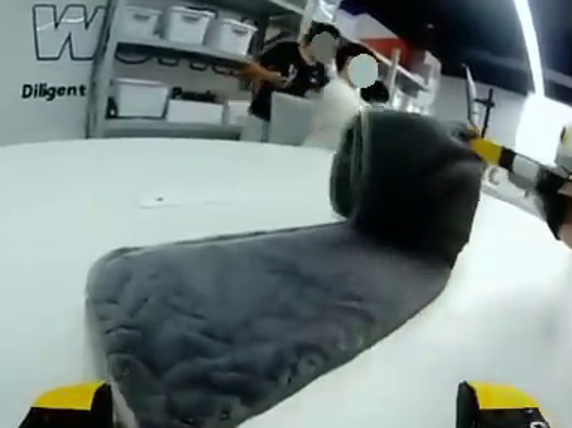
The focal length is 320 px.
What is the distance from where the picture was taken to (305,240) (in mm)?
325

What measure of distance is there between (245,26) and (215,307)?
94.03 inches

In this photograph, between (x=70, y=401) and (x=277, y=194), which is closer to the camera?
(x=70, y=401)

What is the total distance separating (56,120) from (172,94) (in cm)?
102.6

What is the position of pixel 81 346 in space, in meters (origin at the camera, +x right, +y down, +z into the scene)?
(-0.118, 0.073, 0.142)

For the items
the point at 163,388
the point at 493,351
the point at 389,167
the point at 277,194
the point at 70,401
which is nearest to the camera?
the point at 70,401

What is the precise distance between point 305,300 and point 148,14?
226.6 centimetres

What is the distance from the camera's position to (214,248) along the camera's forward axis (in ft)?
0.879

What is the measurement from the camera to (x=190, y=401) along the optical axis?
0.120 meters

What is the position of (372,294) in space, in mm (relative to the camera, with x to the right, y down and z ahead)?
(73, 66, 251)

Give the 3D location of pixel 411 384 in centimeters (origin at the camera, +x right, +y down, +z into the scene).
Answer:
(8.1, 10.6, 16.8)

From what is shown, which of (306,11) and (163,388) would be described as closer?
(163,388)

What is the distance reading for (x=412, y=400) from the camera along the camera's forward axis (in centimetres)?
15.5

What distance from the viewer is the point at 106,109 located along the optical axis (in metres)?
1.958

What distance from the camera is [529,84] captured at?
3840 millimetres

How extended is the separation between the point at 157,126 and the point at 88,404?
228.1cm

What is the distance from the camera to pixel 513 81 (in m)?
4.046

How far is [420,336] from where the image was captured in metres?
0.220

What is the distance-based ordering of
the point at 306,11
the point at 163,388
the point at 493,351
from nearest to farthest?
the point at 163,388 < the point at 493,351 < the point at 306,11

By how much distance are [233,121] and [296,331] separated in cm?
260.7

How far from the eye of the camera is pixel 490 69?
4.187 meters

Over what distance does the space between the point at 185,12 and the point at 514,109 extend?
17.007 feet

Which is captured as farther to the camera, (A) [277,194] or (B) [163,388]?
(A) [277,194]
